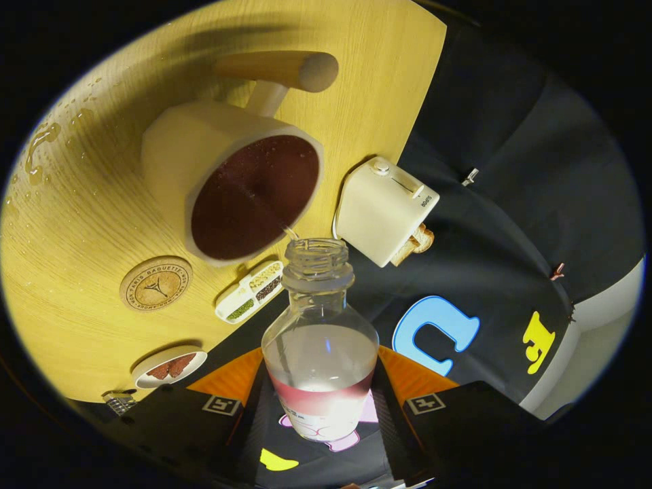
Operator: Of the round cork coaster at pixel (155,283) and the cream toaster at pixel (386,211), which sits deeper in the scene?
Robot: the cream toaster
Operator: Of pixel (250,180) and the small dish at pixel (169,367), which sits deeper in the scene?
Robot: the small dish at pixel (169,367)
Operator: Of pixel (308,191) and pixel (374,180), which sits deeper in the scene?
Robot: pixel (374,180)
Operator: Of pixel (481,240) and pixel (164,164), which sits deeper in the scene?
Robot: pixel (481,240)
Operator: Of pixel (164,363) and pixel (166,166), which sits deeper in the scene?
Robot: pixel (164,363)
